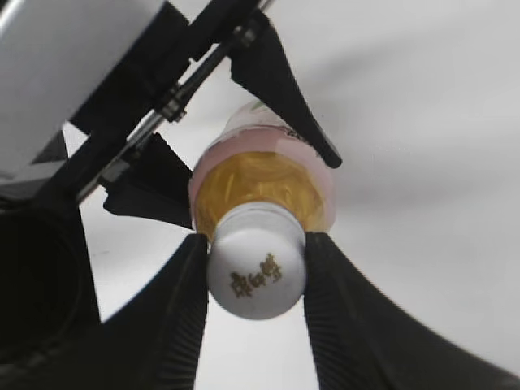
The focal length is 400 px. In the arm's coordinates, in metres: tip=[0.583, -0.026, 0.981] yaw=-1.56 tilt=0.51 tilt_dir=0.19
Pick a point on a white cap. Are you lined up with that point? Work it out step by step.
White cap: pixel (256, 271)
Spot straight below the gripper: (257, 263)
Gap right in the image ≈ 0.000 m
Gap up in the image ≈ -0.001 m
Image right, in the arm's axes = (cos(yaw), sin(yaw)) = (cos(-1.56), sin(-1.56)) = (0.011, -1.000)
Image up, in the arm's axes = (-sin(yaw), cos(yaw)) = (1.000, 0.011)
Move = gap right * image right + gap up * image up = 0.000 * (0.011, -1.000) + (-0.001) * (1.000, 0.011) = (-0.001, 0.000) m
Target = tip + move = (0.583, -0.026) + (-0.001, 0.000) = (0.582, -0.026) m
Length of the move = sqrt((-0.001)^2 + 0.000^2) = 0.001 m
Lined up (within 0.02 m)? 0.001 < 0.02, so yes
